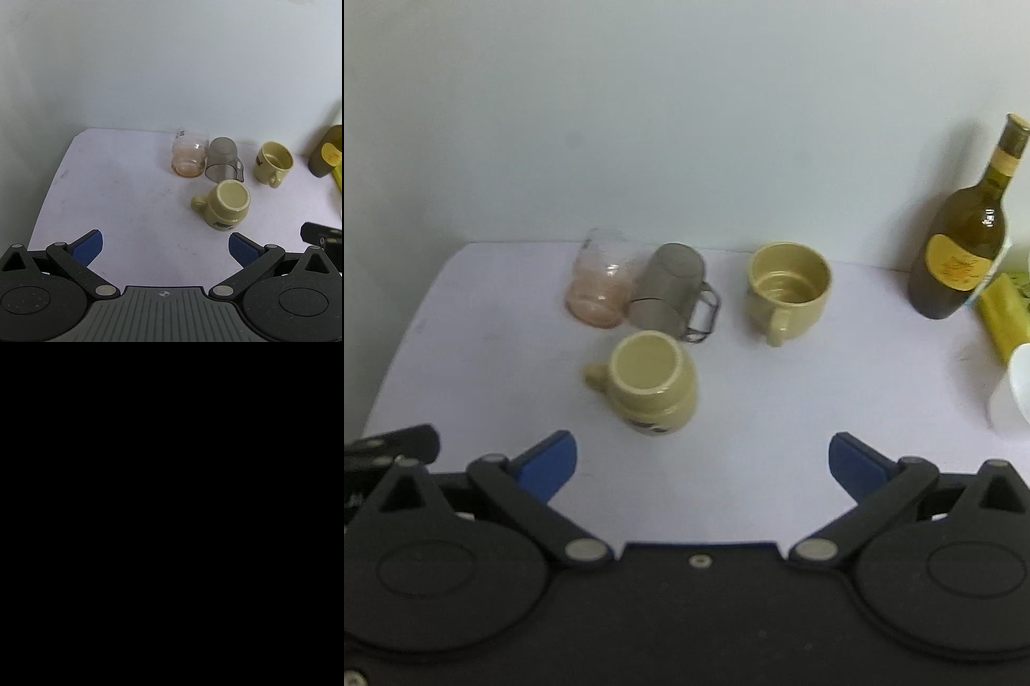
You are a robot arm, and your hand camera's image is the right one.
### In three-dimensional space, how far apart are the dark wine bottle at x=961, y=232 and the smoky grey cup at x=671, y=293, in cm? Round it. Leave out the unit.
34

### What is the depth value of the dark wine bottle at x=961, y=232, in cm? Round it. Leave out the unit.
34

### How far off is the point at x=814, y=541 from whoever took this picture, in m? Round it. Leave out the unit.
0.06

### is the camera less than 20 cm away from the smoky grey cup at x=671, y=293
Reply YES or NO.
NO

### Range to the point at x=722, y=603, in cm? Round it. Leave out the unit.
5

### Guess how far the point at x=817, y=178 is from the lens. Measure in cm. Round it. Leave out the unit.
42

